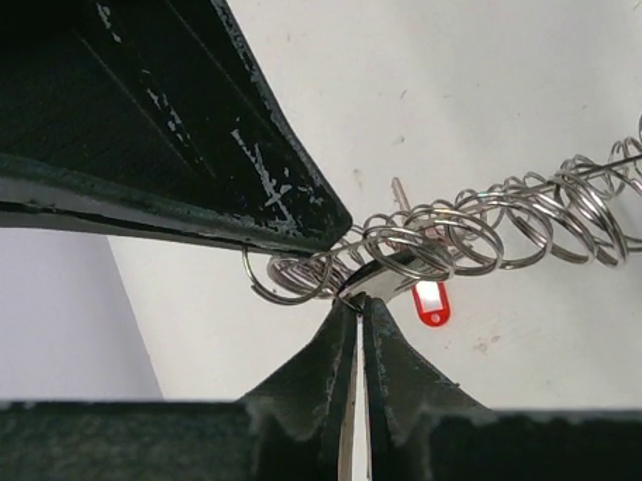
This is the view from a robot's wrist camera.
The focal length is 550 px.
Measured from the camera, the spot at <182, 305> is 643 mm away.
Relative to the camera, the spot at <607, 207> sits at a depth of 272 mm.
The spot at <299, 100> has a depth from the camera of 442 mm.
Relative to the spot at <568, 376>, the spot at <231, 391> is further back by 285 mm.
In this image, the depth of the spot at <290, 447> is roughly 42 mm.
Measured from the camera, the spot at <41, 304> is 712 mm away.
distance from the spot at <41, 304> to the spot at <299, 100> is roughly 468 mm
